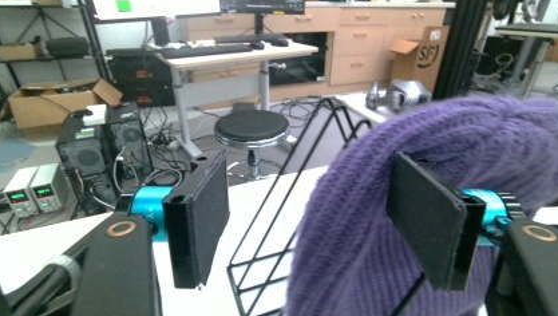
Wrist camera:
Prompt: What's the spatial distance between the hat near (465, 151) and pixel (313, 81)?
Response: About 283.6 centimeters.

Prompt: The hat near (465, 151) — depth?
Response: 11.5 centimeters, roughly.

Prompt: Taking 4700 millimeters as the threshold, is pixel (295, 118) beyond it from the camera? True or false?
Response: False.

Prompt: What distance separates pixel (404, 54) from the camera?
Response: 269.8 centimeters from the camera.

